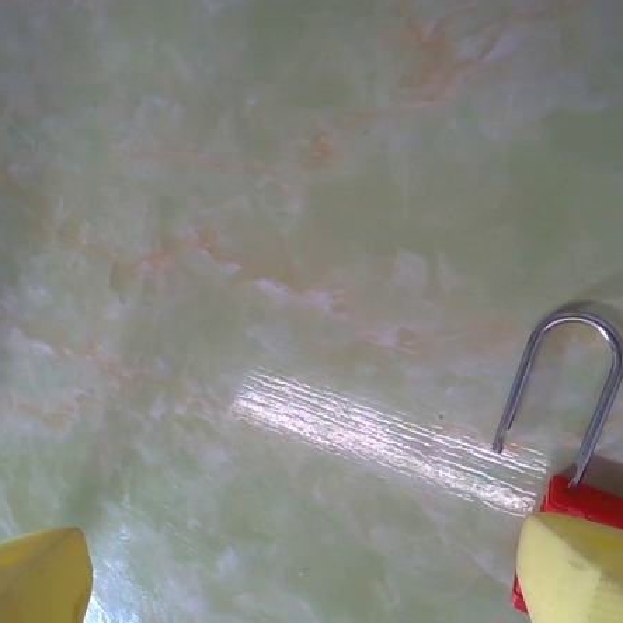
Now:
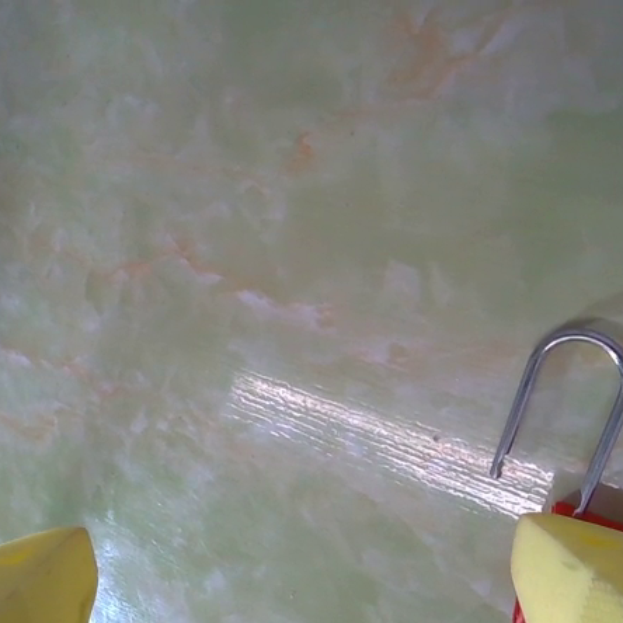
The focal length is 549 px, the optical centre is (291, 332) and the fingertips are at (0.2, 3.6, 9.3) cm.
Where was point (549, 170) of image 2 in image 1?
[547, 165]
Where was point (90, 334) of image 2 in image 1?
[113, 323]
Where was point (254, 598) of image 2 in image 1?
[266, 577]
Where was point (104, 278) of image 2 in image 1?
[128, 269]
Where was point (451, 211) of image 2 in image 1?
[456, 203]
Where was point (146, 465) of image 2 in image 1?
[164, 448]
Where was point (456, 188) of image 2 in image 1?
[461, 182]
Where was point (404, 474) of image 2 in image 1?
[412, 450]
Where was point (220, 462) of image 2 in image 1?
[236, 444]
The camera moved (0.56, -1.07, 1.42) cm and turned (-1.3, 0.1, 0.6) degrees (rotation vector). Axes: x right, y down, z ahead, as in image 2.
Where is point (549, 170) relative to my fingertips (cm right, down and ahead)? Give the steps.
Match in image 1: (547, 165)
Lens distortion: small
Without the rotation = (547, 165) rotated by (1.3, -0.1, -0.6) degrees = (546, 149)
Shift in y = 149 - 170 = -21 px
Pixels from centre = 149 - 332 = -183 px
Depth = (focal length * move down - pixels from centre * move ahead) / shift = (549 * (-1.07) - (-183) * 1.42) / (-21) = (-587.43 - (-259.86)) / (-21) = -327.57 / (-21) = 15.6 cm
Right of the camera = (x - centre x) * depth / focal length = (549 - 291) * 15.6 / 549 = 7.3 cm
Down from the camera = (y - centre y) * depth / focal length = (170 - 332) * 15.6 / 549 = -4.6 cm
From the fingertips = (right, down, depth) - fingertips = (7.3, -4.6, 15.6) - (0.2, 3.6, 9.3) = (7.1, -8.2, 6.3) cm
Is that point where the fingertips would close? no
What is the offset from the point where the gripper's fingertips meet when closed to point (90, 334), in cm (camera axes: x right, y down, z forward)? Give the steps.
Match in image 1: (113, 323)
Lens distortion: small
Without the rotation = (113, 323) rotated by (1.3, -0.1, -0.6) degrees = (112, 312)
Shift in x = 112 - 90 = 22 px
Pixels from centre = 112 - 291 = -179 px
Depth = (focal length * move right - pixels from centre * move ahead) / shift = (549 * 0.56 - (-179) * 1.42) / 22 = (307.44 - (-254.18)) / 22 = 561.62 / 22 = 25.5 cm
Right of the camera = (x - centre x) * depth / focal length = (90 - 291) * 25.5 / 549 = -9.3 cm
Down from the camera = (y - centre y) * depth / focal length = (334 - 332) * 25.5 / 549 = 0.1 cm
From the fingertips = (right, down, depth) - fingertips = (-9.3, 0.1, 25.5) - (0.2, 3.6, 9.3) = (-9.5, -3.5, 16.2) cm
Is that point where the fingertips would close? no
